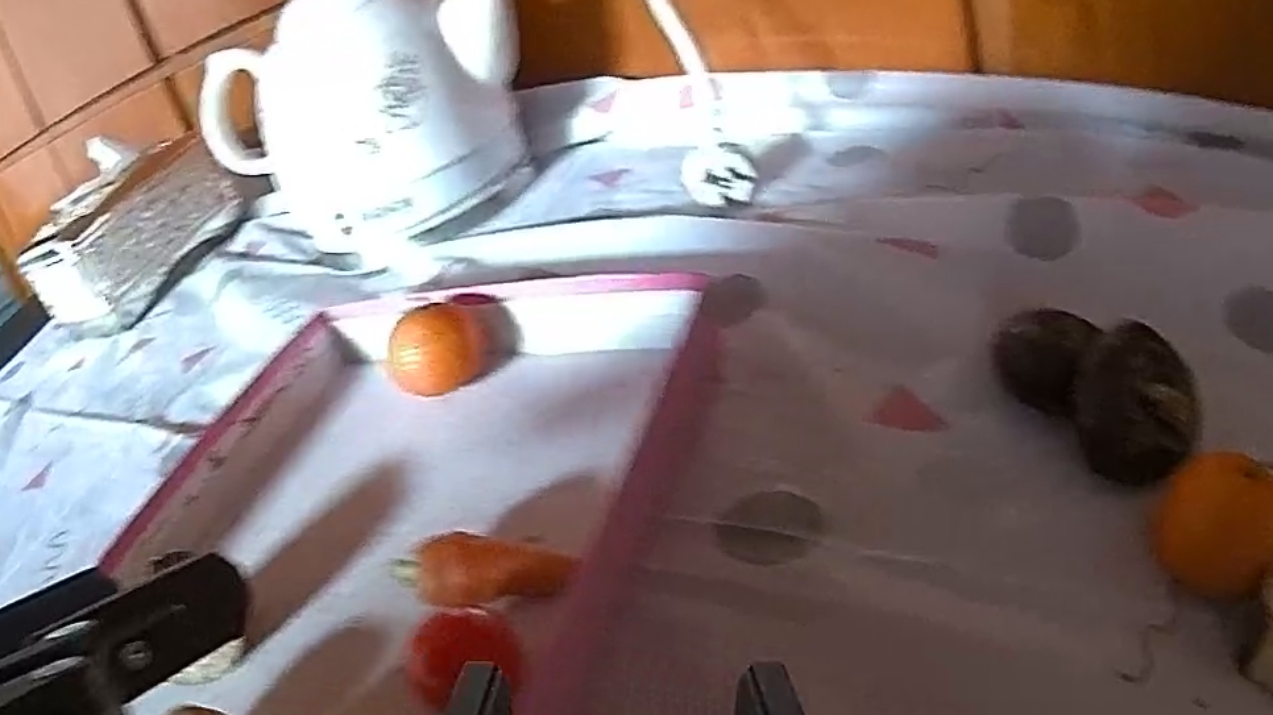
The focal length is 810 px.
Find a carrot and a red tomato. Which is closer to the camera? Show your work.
Carrot: pixel (459, 568), depth ≈ 21.8 cm
Red tomato: pixel (459, 639), depth ≈ 19.1 cm
Comparison: 19.1 < 21.8
Closer: red tomato
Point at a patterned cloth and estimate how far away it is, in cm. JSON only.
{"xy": [920, 520], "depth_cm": 21.4}
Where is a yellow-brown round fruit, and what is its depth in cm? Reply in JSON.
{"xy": [1220, 520], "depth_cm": 16.0}
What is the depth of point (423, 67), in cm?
39.3
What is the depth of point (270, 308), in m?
0.427
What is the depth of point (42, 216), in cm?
100.1
